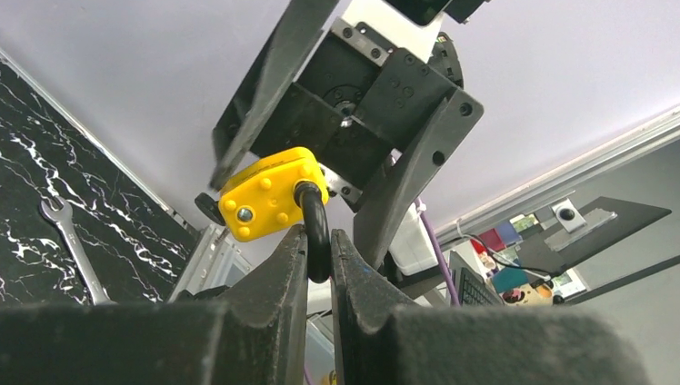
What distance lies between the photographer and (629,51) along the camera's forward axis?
64.9cm

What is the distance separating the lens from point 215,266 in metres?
0.814

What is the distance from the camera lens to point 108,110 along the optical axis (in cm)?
71.9

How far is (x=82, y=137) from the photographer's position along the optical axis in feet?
2.231

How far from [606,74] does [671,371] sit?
232.5cm

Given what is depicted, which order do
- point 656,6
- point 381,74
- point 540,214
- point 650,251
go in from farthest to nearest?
point 650,251, point 540,214, point 656,6, point 381,74

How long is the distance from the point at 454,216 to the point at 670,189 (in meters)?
3.147

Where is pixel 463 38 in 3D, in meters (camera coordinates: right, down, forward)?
(0.201, -0.252, 0.644)

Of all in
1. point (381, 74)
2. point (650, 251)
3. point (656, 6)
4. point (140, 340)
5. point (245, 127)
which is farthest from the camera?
point (650, 251)

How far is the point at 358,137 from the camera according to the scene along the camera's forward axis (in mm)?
247

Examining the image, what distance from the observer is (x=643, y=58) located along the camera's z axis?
654 millimetres

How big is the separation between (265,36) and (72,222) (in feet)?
1.396

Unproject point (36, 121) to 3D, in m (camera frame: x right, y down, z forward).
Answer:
(-0.497, -0.117, 0.617)

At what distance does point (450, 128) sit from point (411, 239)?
274mm

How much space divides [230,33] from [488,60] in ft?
1.427

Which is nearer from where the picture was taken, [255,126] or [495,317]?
[495,317]

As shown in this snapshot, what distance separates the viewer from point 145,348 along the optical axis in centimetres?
3.1

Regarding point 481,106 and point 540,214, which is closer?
point 481,106

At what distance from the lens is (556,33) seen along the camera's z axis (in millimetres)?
636

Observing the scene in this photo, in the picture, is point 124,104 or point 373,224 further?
point 124,104

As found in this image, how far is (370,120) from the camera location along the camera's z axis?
0.760ft

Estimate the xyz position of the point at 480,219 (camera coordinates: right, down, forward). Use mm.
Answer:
(282, 54, 802)

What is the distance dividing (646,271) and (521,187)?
2578 millimetres
